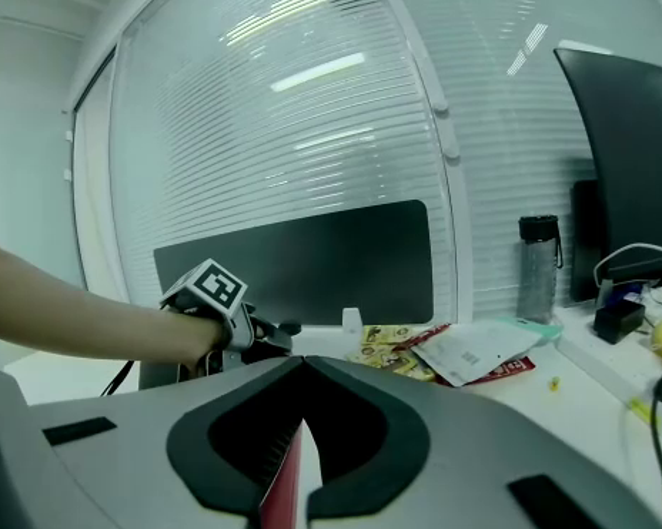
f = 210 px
Looking through the camera, the surface at column 334, row 62 is about 372 mm away.
Relative to the camera, the surface at column 347, row 216 sits at a depth of 409 mm.
Of the surface at column 391, row 211 and the surface at column 447, row 377, the lower depth value goes to the surface at column 447, row 377.
Comparing the surface at column 385, row 164 with the surface at column 164, row 230, the nearer to the camera is the surface at column 385, row 164.
